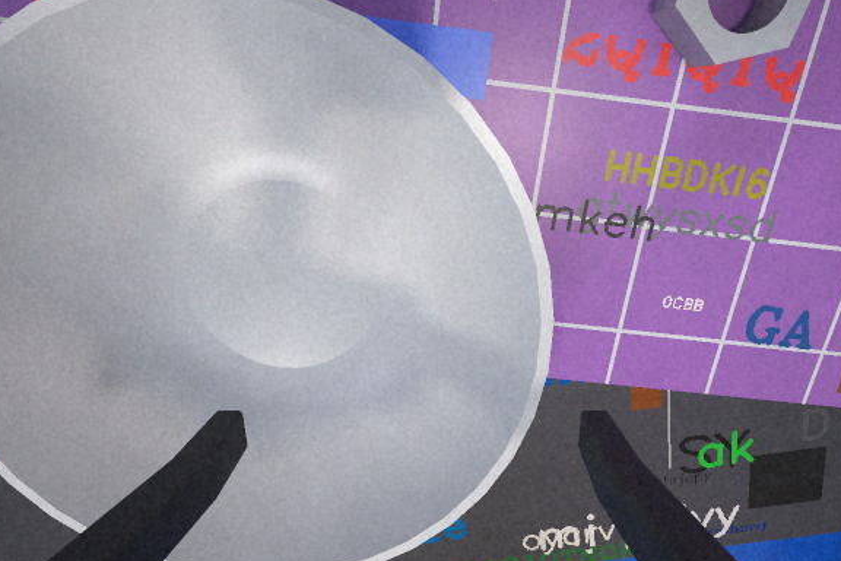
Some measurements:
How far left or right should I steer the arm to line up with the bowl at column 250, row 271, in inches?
Left 2.1in.
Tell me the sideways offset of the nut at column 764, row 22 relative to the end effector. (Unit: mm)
Right 90mm.
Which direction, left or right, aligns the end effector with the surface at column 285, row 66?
Left.
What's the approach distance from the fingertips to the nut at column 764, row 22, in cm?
Roughly 5.0cm.
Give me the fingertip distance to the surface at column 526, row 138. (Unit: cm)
Roughly 9.3cm.
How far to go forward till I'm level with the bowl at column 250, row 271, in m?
Roughly 0.056m.
